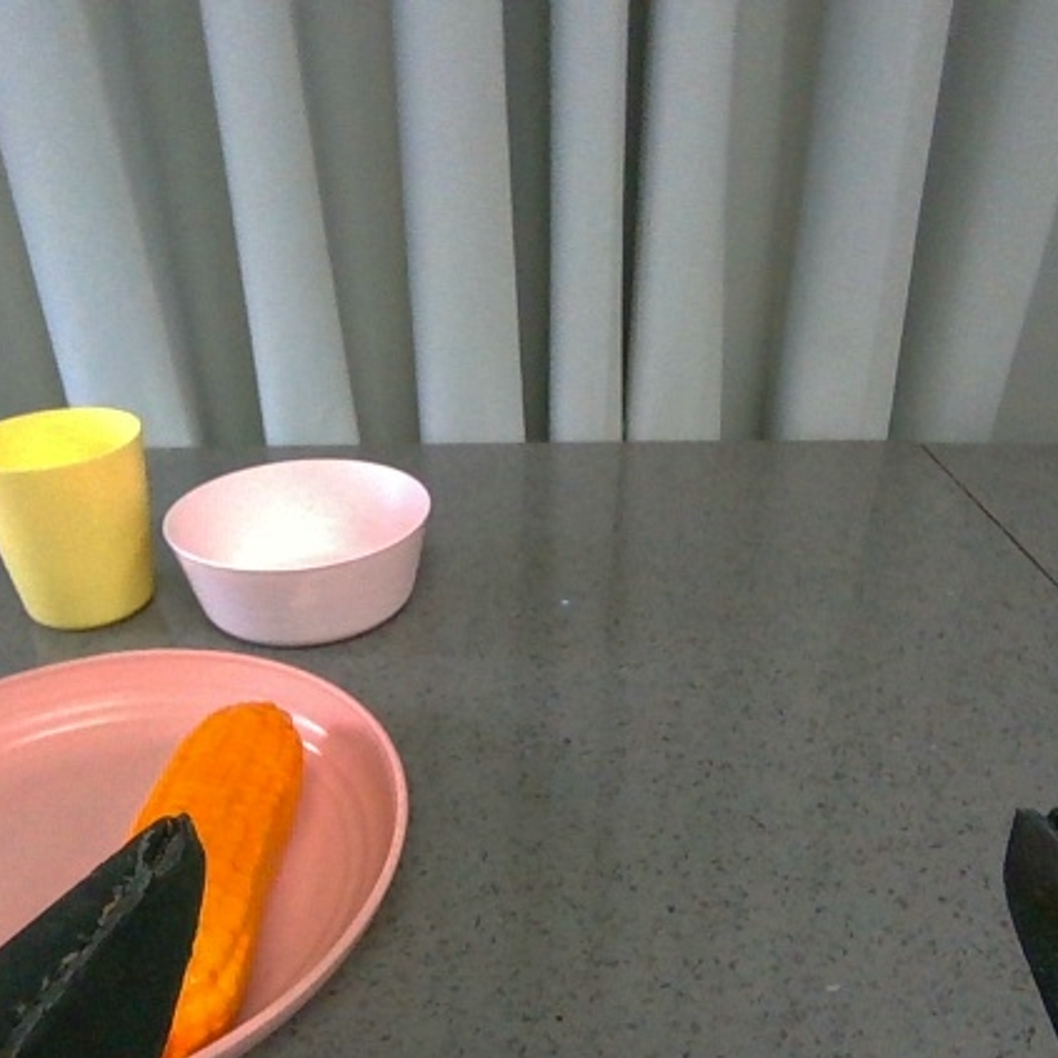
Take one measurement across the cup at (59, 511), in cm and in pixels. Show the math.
Real size ≈ 10.3 cm
Edge pixels: (42, 411), (79, 628)
Size in pixels = √((79 - 42)² + (628 - 411)²) = 220 px
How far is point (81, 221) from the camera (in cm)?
57.3
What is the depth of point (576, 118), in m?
0.544
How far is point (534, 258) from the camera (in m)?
0.613
